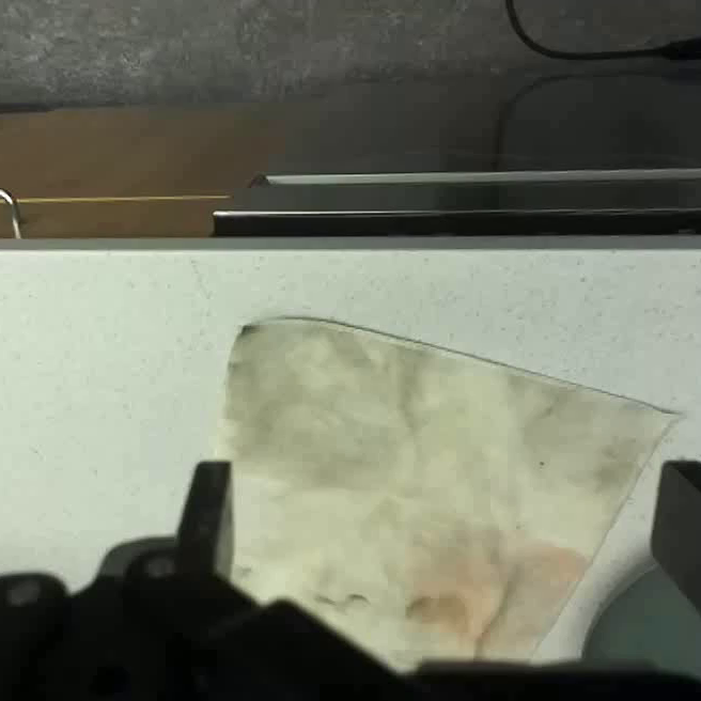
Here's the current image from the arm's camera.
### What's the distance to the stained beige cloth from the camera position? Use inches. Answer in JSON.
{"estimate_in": 22.4}

